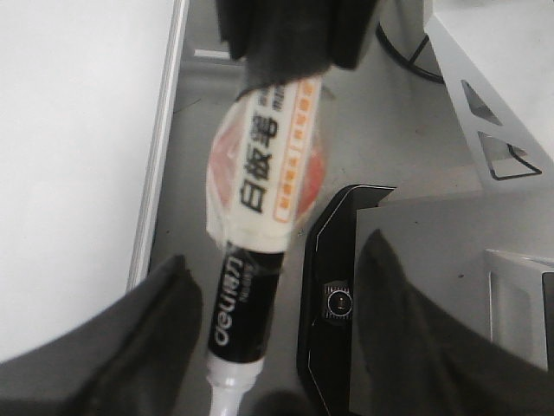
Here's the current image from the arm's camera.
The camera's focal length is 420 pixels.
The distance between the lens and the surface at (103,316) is 84 mm.
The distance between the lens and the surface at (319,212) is 1083 mm.
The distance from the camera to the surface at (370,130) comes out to 1139 mm.
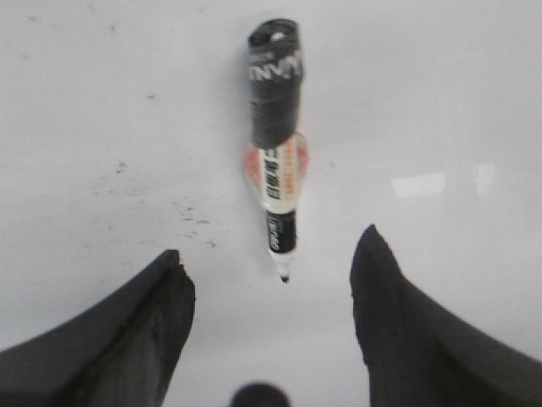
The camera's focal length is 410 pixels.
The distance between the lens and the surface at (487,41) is 168 mm.
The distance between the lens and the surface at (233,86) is 177 mm.
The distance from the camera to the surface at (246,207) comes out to 218 mm.
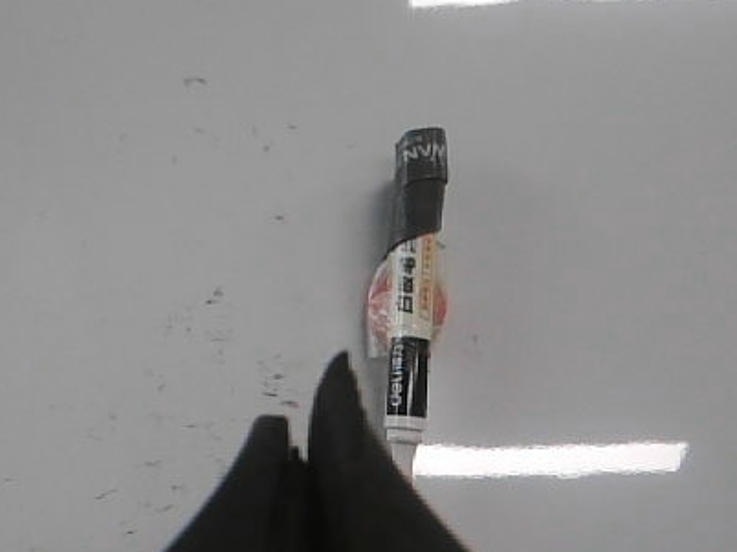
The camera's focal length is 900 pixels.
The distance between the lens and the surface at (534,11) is 381 mm.
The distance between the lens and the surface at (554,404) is 343 mm.
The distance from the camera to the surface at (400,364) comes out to 318 mm.
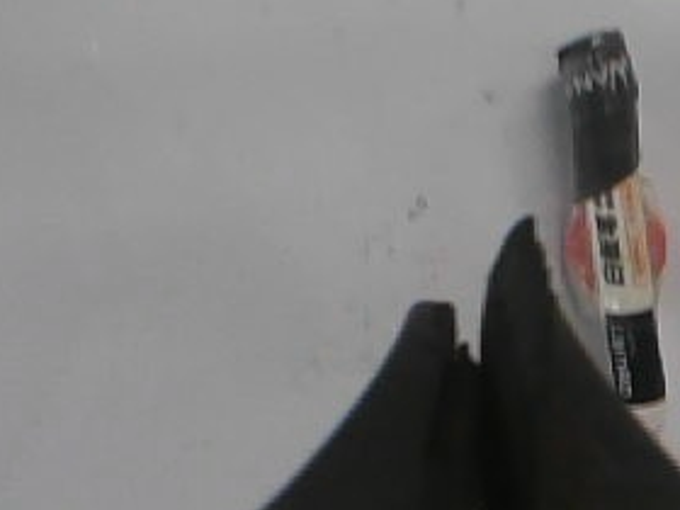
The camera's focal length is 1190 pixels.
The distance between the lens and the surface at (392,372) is 108 mm.
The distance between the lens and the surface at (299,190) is 368 mm.
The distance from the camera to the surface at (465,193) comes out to 359 mm.
